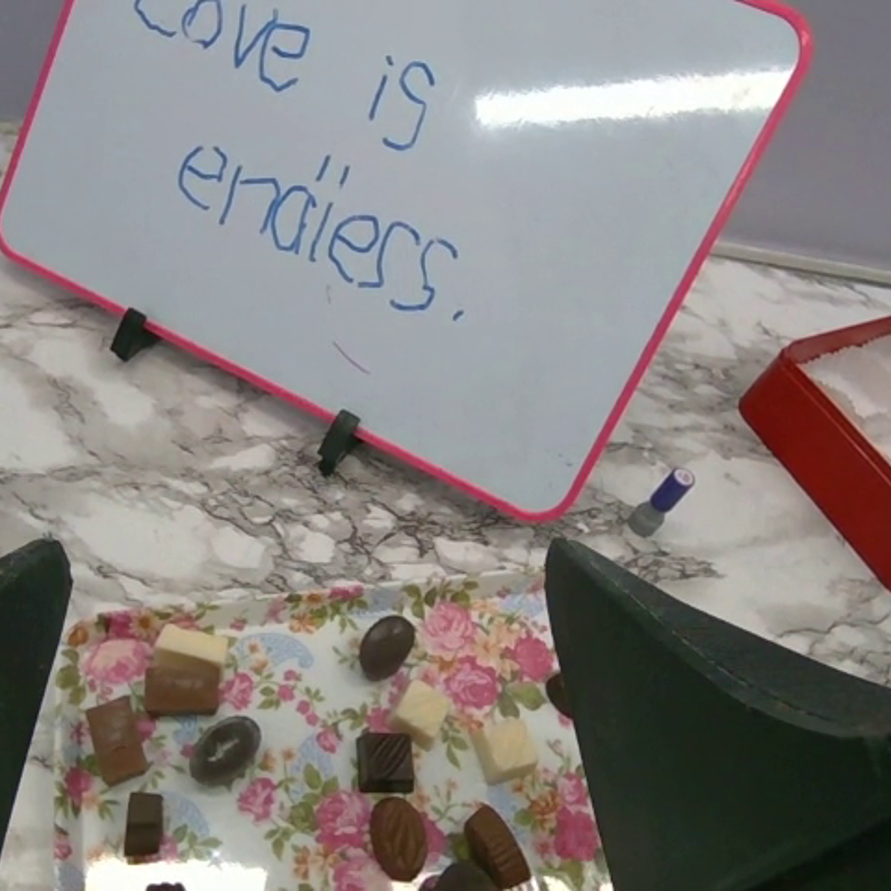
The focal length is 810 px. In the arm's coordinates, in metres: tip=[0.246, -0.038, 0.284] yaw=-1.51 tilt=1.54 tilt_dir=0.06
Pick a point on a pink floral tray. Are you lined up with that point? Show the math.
Pink floral tray: at (268, 834)
Going straight down, the gripper lands at: (232, 864)
Offset right in the picture ≈ 0.015 m
Offset up in the picture ≈ 0.013 m
Picture right, in the arm's axes = (cos(yaw), sin(yaw)) = (cos(-1.51), sin(-1.51)) = (0.061, -0.998)
Picture up, in the arm's axes = (-sin(yaw), cos(yaw)) = (0.998, 0.061)
Move = offset right × picture right + offset up × picture up = 0.015 × (0.061, -0.998) + 0.013 × (0.998, 0.061) = (0.014, -0.014) m
Target = tip + move = (0.246, -0.038) + (0.014, -0.014) = (0.260, -0.052) m
Distance to move = √(0.014² + (-0.014)²) = 0.01980 m
Lined up (within 0.02 m)? 0.01980 < 0.02, so yes
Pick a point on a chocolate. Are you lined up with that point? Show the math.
Chocolate: at (383, 747)
Going straight down, the gripper lands at: (232, 864)
Offset right in the picture ≈ 0.067 m
Offset up in the picture ≈ 0.051 m
Picture right, in the arm's axes = (cos(yaw), sin(yaw)) = (cos(-1.51), sin(-1.51)) = (0.061, -0.998)
Picture up, in the arm's axes = (-sin(yaw), cos(yaw)) = (0.998, 0.061)
Move = offset right × picture right + offset up × picture up = 0.067 × (0.061, -0.998) + 0.051 × (0.998, 0.061) = (0.055, -0.064) m
Target = tip + move = (0.246, -0.038) + (0.055, -0.064) = (0.301, -0.102) m
Distance to move = √(0.055² + (-0.064)²) = 0.084 m
Lined up (within 0.02 m)? 0.084 ≥ 0.02, so no
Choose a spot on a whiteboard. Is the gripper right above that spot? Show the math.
Whiteboard: at (392, 193)
Going straight down, the gripper lands at: (232, 864)
Offset right in the picture ≈ 0.059 m
Offset up in the picture ≈ 0.330 m
Picture right, in the arm's axes = (cos(yaw), sin(yaw)) = (cos(-1.51), sin(-1.51)) = (0.061, -0.998)
Picture up, in the arm's axes = (-sin(yaw), cos(yaw)) = (0.998, 0.061)
Move = offset right × picture right + offset up × picture up = 0.059 × (0.061, -0.998) + 0.330 × (0.998, 0.061) = (0.333, -0.039) m
Target = tip + move = (0.246, -0.038) + (0.333, -0.039) = (0.579, -0.077) m
Distance to move = √(0.333² + (-0.039)²) = 0.335 m
Lined up (within 0.02 m)? 0.335 ≥ 0.02, so no
